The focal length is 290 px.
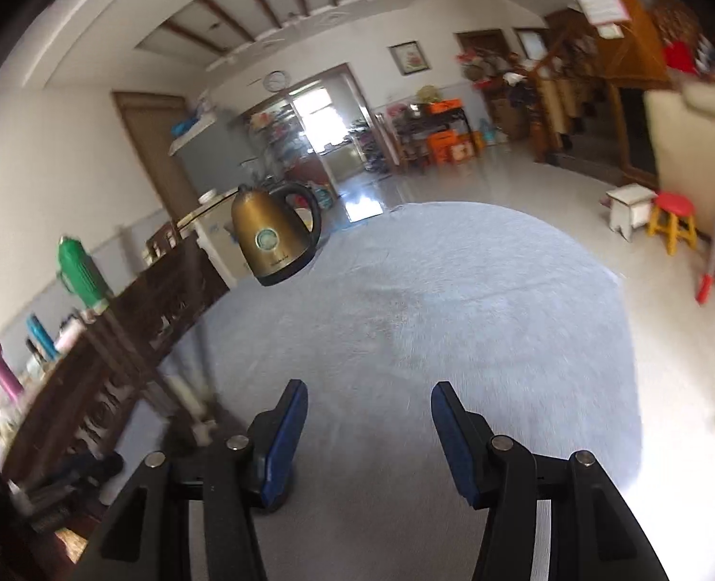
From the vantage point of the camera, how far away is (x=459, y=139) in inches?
140.94

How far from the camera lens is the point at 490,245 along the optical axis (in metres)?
0.400

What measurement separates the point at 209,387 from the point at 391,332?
300mm

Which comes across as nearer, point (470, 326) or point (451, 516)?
point (451, 516)

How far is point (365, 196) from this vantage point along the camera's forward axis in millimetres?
3770

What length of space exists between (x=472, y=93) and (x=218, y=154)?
385.0 cm

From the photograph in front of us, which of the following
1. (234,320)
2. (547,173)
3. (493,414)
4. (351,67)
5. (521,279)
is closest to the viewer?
(493,414)

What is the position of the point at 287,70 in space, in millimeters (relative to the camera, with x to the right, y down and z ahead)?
(-1086, -3363, 3455)

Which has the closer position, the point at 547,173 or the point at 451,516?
the point at 451,516

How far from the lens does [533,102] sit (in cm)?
206.4

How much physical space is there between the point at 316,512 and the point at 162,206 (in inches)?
107.86

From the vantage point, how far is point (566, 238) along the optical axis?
1.094ft

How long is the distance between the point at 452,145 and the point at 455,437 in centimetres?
426.7

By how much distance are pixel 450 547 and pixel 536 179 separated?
274.2 centimetres

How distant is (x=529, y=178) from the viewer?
7.214ft

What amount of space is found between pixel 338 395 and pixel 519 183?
2.600 m

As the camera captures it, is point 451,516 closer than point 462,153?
Yes

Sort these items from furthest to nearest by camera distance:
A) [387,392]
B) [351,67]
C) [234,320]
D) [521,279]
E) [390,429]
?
[351,67]
[234,320]
[521,279]
[387,392]
[390,429]

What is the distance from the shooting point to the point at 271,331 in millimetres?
463

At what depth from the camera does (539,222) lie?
1.287 ft

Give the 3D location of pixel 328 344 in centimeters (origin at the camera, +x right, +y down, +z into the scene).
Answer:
(-3.7, 6.8, 36.9)

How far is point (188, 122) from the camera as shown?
2.291m

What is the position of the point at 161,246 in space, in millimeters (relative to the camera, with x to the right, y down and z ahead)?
(-1084, -257, 1351)
